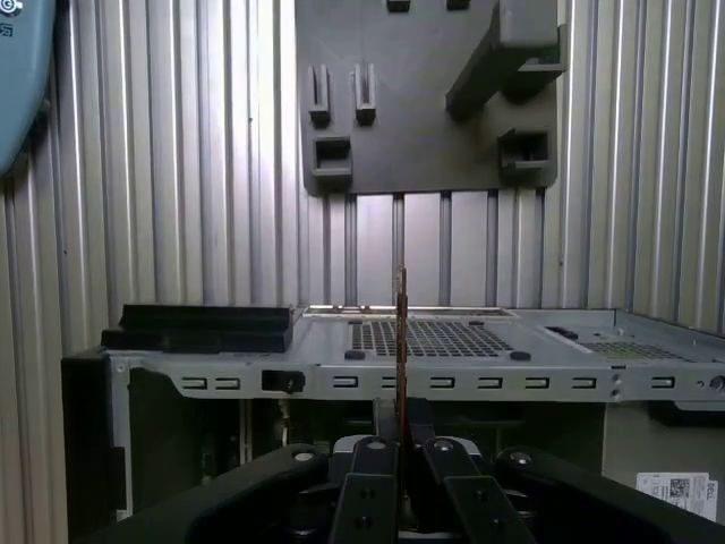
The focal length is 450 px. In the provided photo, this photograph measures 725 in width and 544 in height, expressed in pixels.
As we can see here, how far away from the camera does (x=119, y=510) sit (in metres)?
0.214

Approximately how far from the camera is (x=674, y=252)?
1.225ft

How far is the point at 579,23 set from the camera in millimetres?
359

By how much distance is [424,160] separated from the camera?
1.177ft

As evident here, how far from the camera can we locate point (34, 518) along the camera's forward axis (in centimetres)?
37.9

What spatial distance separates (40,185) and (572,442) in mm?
430

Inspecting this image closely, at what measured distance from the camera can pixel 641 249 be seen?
373 mm

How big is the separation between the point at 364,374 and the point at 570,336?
190 millimetres

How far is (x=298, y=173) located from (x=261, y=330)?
17.7cm

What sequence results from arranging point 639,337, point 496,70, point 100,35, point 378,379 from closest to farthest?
point 378,379
point 496,70
point 639,337
point 100,35

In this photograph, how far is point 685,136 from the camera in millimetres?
367

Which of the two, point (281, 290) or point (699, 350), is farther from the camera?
point (281, 290)

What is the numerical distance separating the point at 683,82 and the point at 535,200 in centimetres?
15.5

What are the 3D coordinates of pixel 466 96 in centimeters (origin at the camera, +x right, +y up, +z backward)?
(7.3, 12.8, -31.6)

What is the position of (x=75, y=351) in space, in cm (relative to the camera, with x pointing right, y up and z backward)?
(-24.0, -6.3, -36.9)

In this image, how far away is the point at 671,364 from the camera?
0.688 ft

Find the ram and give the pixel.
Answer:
(402, 341)

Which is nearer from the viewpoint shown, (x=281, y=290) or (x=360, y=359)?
(x=360, y=359)
